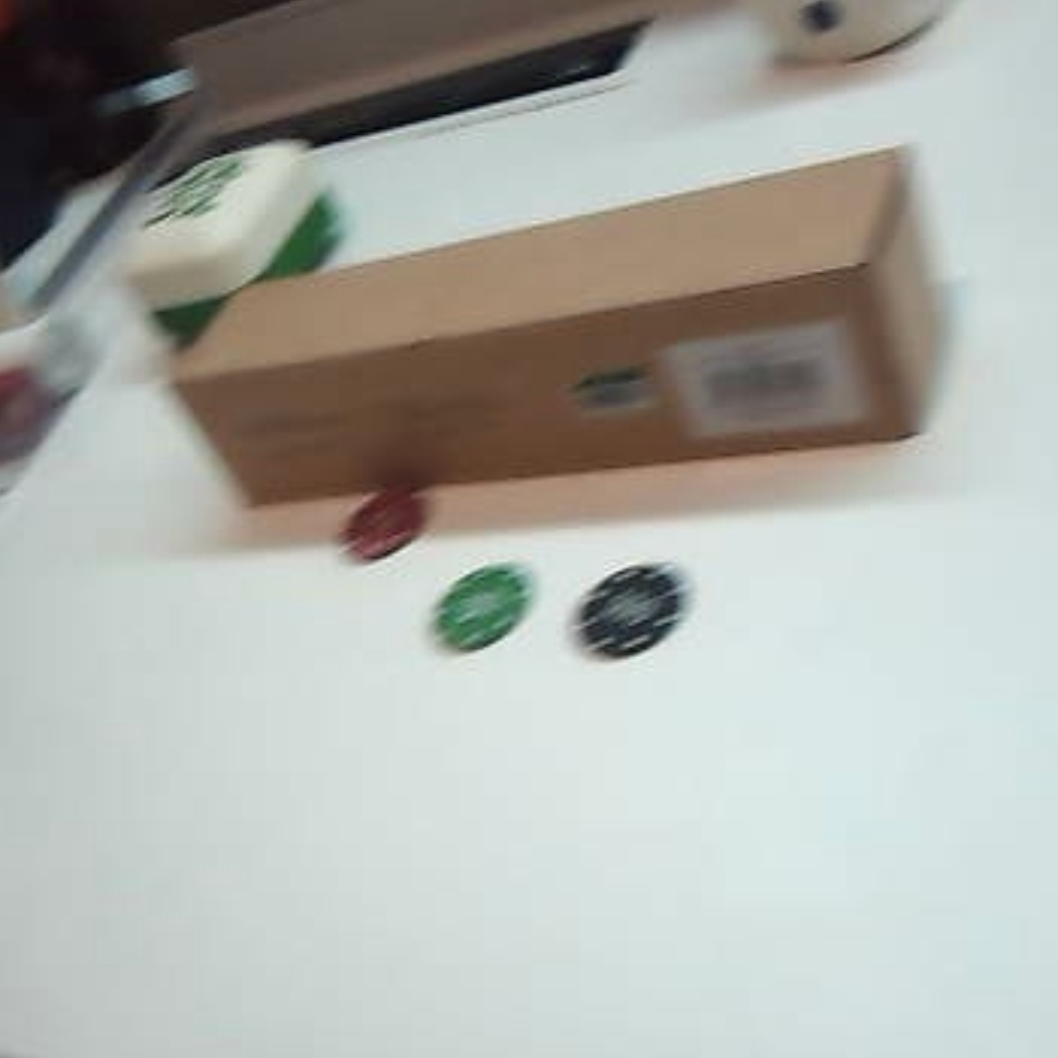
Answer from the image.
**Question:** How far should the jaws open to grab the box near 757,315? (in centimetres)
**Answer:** Best guess: 9.1 centimetres.

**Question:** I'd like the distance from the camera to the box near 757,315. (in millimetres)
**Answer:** Its depth is about 431 millimetres.

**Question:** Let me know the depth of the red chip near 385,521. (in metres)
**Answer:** 0.543 metres, roughly.

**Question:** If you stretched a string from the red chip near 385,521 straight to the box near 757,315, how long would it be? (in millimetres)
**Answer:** The distance is about 178 millimetres.

